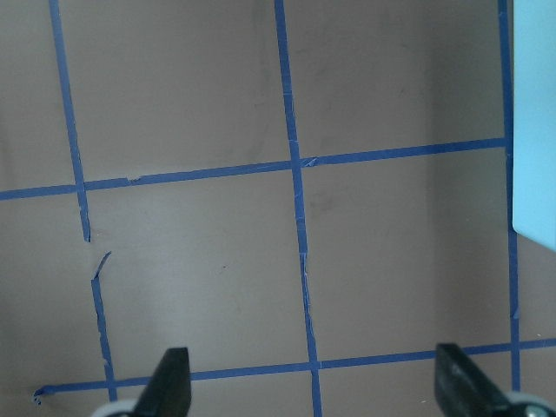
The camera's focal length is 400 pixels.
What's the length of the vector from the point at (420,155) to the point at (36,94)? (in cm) 43.5 centimeters
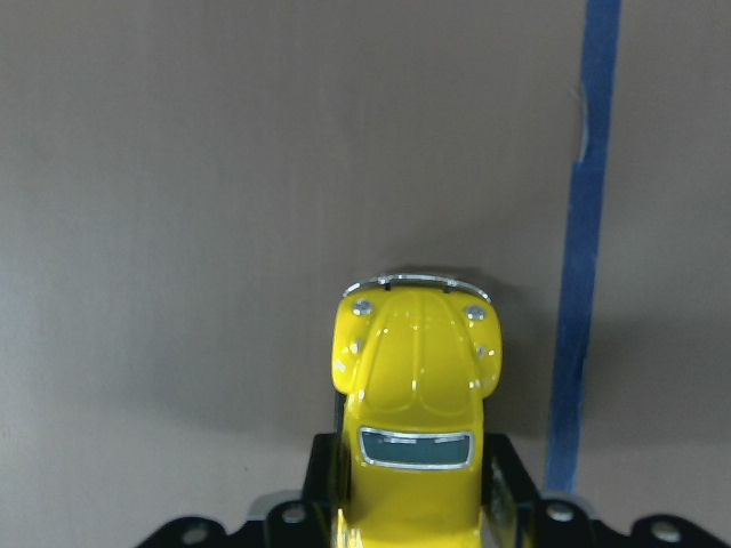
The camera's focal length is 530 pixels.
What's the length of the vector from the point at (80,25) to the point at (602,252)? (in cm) 17.0 centimeters
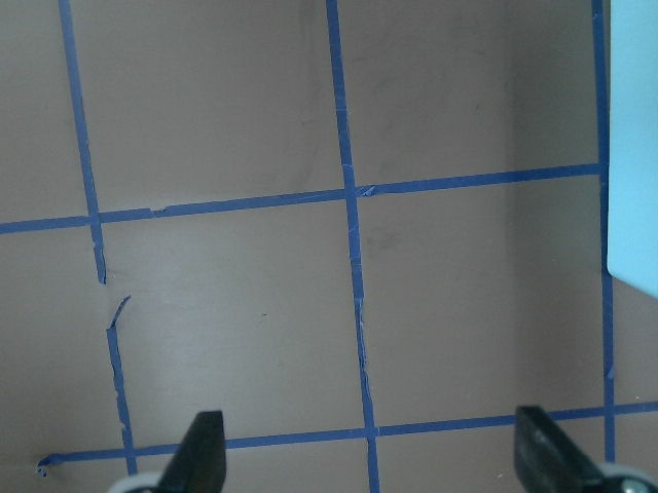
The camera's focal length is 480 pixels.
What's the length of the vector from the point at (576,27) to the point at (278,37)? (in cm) 27.0 centimeters
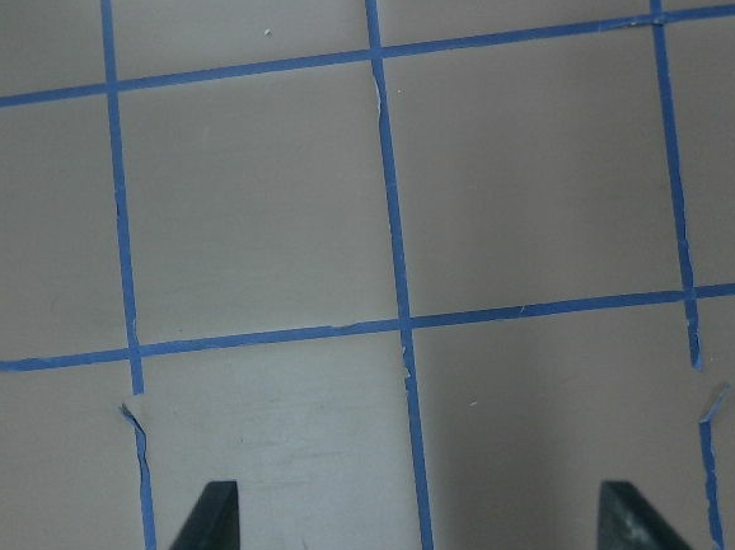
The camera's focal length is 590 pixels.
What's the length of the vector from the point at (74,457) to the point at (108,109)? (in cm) 31.4 centimeters
